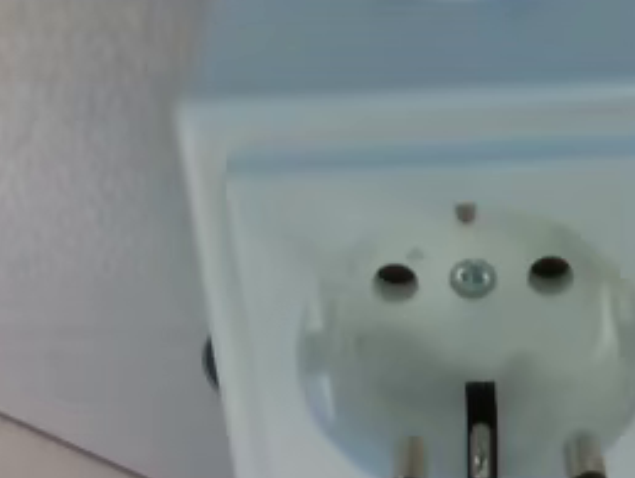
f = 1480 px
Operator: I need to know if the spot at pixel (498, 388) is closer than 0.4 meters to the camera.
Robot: yes
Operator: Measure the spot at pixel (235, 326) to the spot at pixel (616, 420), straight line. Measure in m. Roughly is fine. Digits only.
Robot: 0.04
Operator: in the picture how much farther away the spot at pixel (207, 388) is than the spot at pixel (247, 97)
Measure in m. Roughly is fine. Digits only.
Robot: 0.07
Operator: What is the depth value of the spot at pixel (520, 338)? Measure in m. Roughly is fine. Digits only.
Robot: 0.18
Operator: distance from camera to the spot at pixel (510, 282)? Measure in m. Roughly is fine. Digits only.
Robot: 0.18
